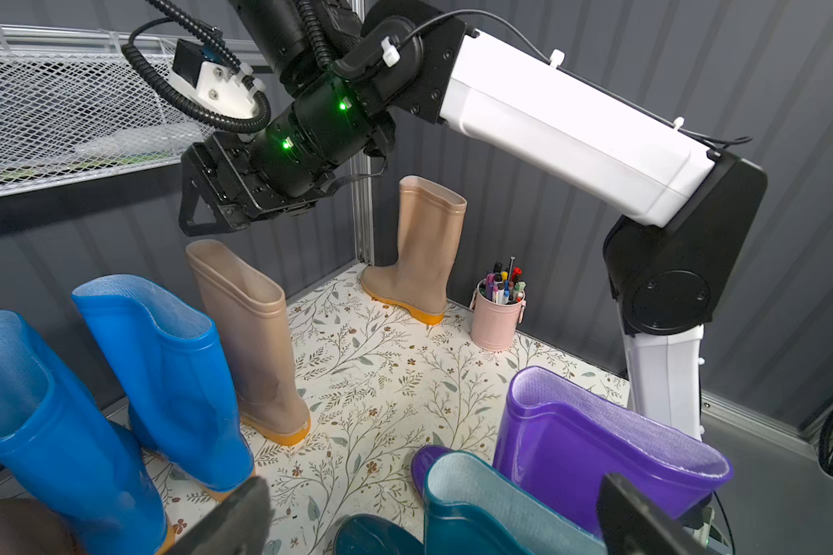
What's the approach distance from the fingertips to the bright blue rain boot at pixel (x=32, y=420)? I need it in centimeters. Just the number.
10.8
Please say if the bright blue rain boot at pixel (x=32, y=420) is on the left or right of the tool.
left
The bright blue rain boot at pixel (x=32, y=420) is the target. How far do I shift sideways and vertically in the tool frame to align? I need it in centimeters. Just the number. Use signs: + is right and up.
[-27.3, -8.5]
